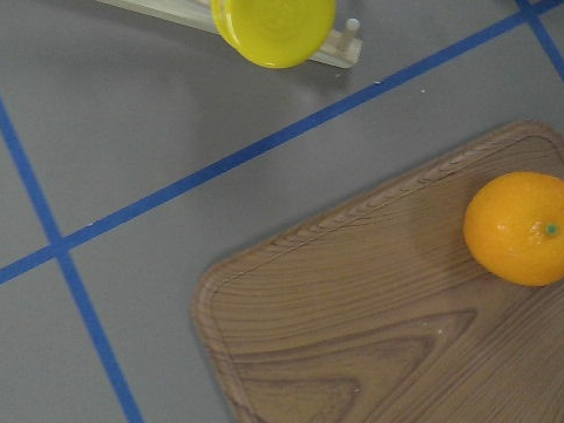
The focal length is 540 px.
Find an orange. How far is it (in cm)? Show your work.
Location: (527, 218)
Opposite edges: (526, 171), (526, 285)
Size in the image = 285 - 171 = 114 px
True size ~ 7.4 cm
Distance = focal length * true size / size in the image = 540 * 7.4 / 114 = 35.1 cm
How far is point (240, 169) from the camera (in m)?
0.407
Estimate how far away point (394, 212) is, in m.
0.392
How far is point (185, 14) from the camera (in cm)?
40.7
